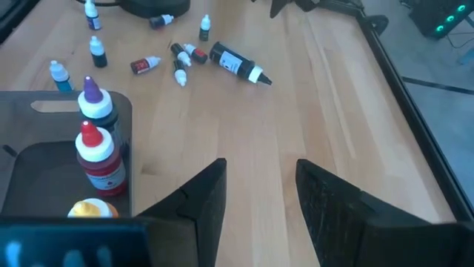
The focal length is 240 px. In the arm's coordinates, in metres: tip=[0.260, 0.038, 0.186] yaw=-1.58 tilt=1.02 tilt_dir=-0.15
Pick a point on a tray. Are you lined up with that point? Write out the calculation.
Tray: pixel (44, 141)
Spot straight below the gripper: (204, 255)
Offset right in the image ≈ -0.204 m
Offset up in the image ≈ 0.113 m
Image right, in the arm's axes = (cos(yaw), sin(yaw)) = (cos(-1.58), sin(-1.58)) = (-0.009, -1.000)
Image up, in the arm's axes = (-sin(yaw), cos(yaw)) = (1.000, -0.009)
Move = offset right × image right + offset up × image up = -0.204 × (-0.009, -1.000) + 0.113 × (1.000, -0.009) = (0.115, 0.203) m
Target = tip + move = (0.260, 0.038) + (0.115, 0.203) = (0.375, 0.241) m
Length of the move = √(0.115² + 0.203²) = 0.233 m
Lined up (within 0.02 m)? 0.233 ≥ 0.02, so no
